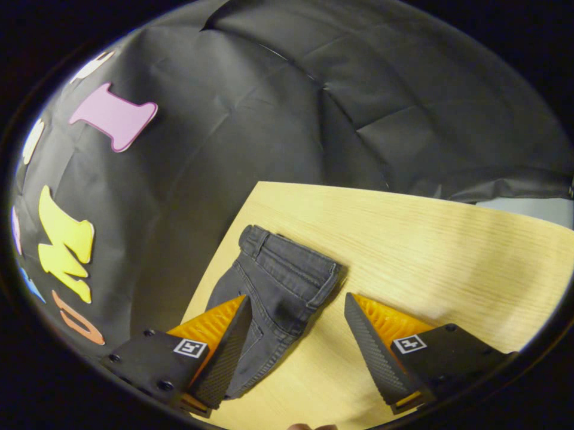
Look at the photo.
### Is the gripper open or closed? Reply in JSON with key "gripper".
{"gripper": "open"}

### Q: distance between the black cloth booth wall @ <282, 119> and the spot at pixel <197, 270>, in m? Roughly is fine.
about 0.56 metres

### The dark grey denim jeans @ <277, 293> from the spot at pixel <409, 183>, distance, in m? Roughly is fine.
about 0.77 metres

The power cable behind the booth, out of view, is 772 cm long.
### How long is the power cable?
The power cable is 772 cm long.

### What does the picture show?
A two-jawed gripper reaches toward a dark garment on a pale wooden surface, with black sheeting and colourful letter shapes behind.

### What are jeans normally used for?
Wearing on the legs

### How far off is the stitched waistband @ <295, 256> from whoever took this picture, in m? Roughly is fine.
about 0.19 metres

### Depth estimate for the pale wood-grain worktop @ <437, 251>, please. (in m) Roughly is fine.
about 0.10 metres

